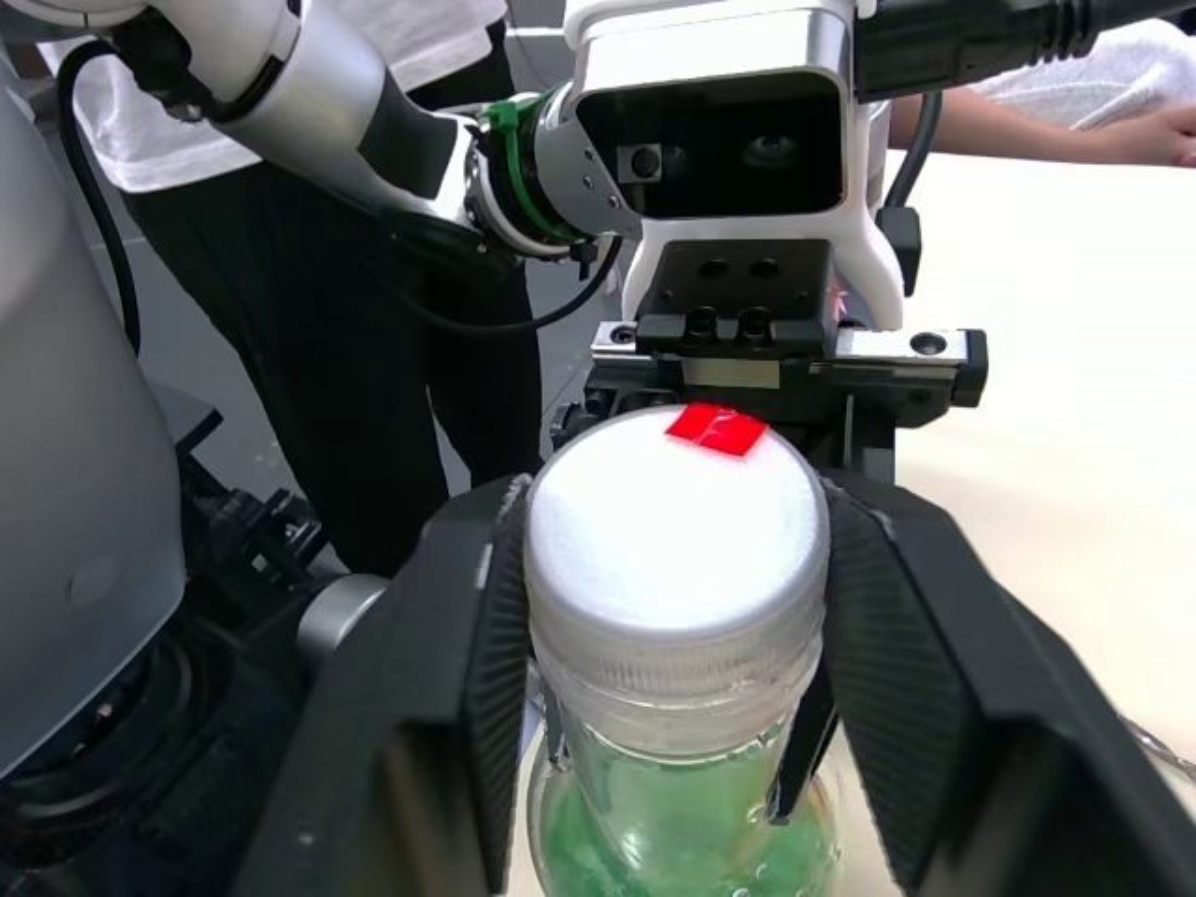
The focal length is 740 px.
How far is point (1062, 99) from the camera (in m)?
0.76
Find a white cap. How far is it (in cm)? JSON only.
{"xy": [675, 555], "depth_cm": 8.3}
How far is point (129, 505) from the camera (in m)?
0.28
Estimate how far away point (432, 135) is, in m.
0.31
